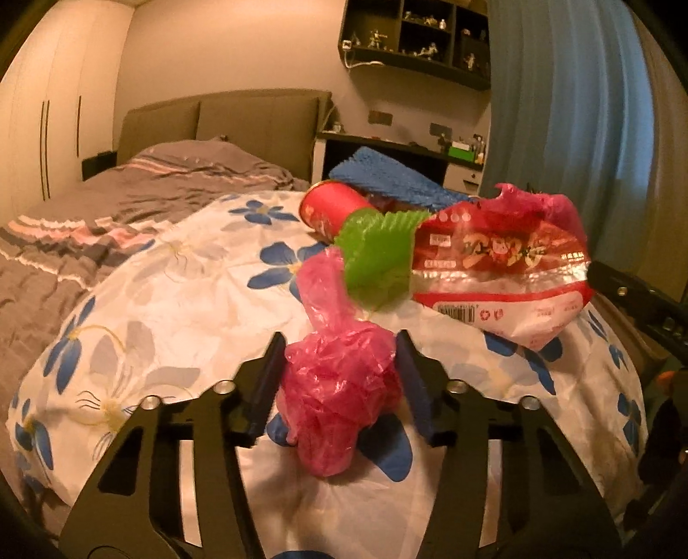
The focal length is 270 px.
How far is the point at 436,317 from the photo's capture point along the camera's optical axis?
180mm

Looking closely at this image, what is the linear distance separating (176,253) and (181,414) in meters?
0.219

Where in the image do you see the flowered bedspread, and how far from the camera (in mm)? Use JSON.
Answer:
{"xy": [172, 310], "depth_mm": 167}

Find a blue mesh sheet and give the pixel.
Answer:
(387, 176)

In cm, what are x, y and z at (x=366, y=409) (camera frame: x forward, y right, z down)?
(9.1, 1.0, 5.2)

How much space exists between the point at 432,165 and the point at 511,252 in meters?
1.350

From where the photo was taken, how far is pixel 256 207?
1.257 feet

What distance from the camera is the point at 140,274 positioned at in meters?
0.198

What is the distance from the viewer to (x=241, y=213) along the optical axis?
349 mm

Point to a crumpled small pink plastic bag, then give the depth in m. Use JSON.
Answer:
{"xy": [340, 387], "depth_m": 0.087}

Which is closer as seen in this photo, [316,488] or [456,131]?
[316,488]

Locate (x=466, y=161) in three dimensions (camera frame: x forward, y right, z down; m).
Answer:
(1.230, 0.694, -0.615)

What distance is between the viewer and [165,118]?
1420 mm

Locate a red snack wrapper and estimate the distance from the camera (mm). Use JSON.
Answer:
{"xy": [503, 267], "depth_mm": 171}

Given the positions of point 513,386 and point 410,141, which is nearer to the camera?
point 513,386

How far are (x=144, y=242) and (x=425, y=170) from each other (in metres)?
1.381

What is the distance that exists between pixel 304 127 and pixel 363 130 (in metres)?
0.469

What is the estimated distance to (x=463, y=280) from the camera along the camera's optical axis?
0.585 feet

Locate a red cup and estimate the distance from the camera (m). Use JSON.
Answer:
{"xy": [331, 211], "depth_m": 0.252}

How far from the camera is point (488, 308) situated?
6.46 inches

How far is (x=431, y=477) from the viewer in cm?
8.9

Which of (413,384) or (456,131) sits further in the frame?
(456,131)
